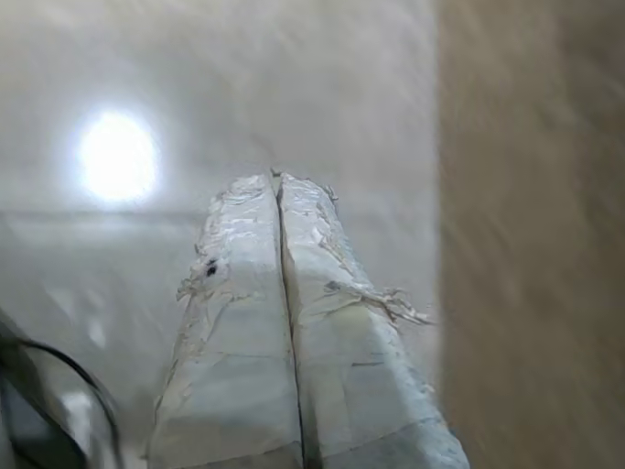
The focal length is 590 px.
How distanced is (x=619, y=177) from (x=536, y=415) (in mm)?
244

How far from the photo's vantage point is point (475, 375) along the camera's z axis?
0.698 m

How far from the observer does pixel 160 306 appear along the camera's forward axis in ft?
2.147

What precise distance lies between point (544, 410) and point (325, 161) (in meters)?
0.344

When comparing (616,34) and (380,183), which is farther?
(380,183)

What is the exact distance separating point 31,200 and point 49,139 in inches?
2.75

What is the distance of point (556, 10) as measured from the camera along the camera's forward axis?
0.576 meters

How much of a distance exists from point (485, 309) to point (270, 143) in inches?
11.97

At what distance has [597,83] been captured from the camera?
536mm

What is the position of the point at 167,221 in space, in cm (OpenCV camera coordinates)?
(-16.5, -1.5, 64.6)

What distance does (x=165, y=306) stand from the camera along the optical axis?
25.85 inches

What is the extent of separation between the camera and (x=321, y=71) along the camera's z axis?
708mm

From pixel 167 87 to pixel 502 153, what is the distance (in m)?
0.369

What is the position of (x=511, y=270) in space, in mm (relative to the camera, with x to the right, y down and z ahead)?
(201, 37, 643)

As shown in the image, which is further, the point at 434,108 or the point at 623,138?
the point at 434,108

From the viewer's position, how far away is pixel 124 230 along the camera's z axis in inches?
25.12

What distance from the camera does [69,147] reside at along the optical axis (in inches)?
24.08

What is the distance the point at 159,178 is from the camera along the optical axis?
645 millimetres

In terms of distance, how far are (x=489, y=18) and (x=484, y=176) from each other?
0.555 feet

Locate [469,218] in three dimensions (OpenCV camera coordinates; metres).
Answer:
(0.174, -0.019, 0.697)
